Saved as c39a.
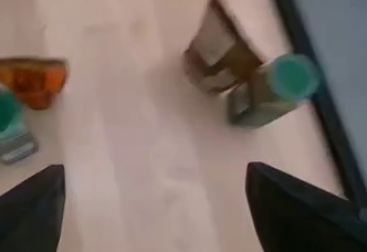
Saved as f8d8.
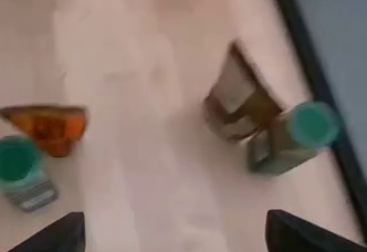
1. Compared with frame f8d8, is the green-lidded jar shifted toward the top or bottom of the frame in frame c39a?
top
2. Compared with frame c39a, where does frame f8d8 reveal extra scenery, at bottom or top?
top
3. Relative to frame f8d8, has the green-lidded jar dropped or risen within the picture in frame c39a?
risen
